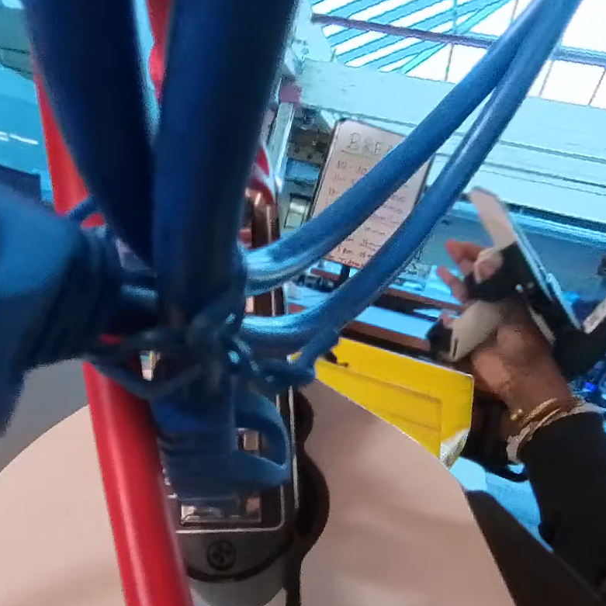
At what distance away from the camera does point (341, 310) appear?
0.100 m

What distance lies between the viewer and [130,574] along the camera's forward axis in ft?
0.182

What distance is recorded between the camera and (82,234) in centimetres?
4.8

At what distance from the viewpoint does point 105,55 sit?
0.147ft

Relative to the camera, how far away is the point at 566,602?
7.4 centimetres

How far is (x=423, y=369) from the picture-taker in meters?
0.535

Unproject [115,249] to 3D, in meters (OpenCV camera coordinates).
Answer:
(-0.017, -0.004, 0.056)

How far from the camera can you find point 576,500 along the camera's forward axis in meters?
0.486

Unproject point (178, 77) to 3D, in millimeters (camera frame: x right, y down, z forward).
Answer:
(-9, -15, 46)

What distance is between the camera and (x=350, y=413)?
0.112m

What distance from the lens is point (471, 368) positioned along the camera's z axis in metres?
0.575
